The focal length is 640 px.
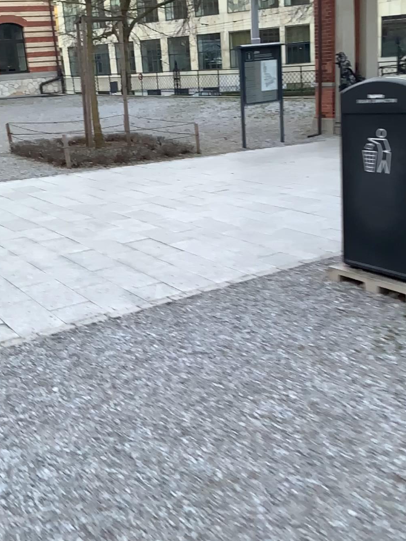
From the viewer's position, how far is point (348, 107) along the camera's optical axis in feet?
13.5

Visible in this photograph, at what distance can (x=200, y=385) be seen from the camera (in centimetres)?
319

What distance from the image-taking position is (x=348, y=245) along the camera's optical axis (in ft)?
14.8

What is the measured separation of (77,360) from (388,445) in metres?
1.70

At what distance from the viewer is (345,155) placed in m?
4.28

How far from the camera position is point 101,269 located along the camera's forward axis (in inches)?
196

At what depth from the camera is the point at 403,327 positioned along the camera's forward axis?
373 cm

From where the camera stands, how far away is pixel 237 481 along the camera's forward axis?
2.46 m

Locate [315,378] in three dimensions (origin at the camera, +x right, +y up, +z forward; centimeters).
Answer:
(55, -53, 320)

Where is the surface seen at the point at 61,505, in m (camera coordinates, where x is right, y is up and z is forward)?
(-0.51, -0.85, 2.36)

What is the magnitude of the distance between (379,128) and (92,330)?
218cm

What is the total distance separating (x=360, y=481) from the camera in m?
2.43

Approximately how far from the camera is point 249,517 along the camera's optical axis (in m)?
2.27

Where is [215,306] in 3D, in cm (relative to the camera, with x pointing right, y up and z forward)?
(8, -23, 423)

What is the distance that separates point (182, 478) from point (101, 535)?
1.32 feet

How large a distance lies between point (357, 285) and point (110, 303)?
170 centimetres

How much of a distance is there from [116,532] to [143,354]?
4.60ft
